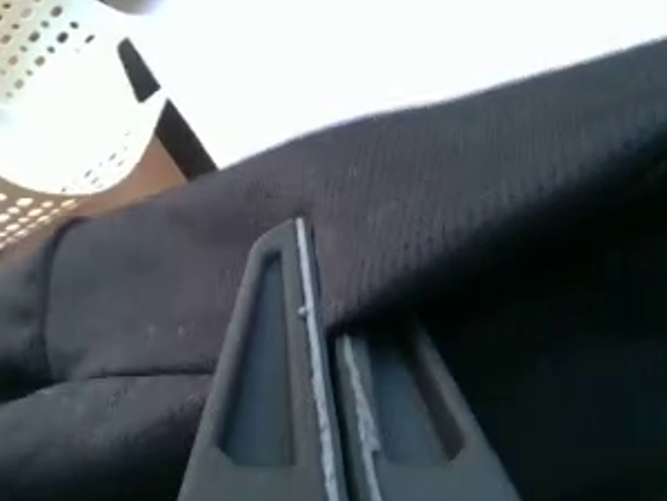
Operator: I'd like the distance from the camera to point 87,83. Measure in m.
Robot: 1.17 m
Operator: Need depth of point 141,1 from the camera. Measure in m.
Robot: 1.44 m
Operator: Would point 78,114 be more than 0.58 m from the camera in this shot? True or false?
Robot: true
